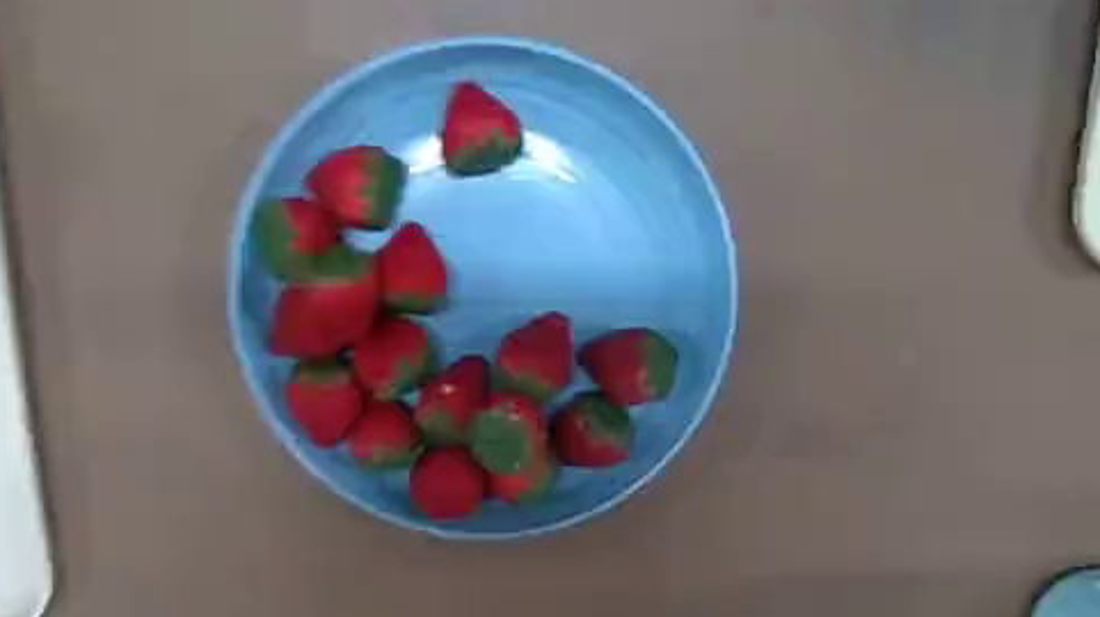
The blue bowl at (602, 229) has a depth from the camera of 36 cm.
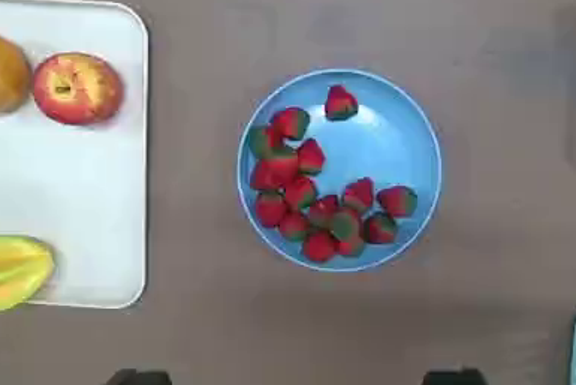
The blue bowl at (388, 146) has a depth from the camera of 58 cm.
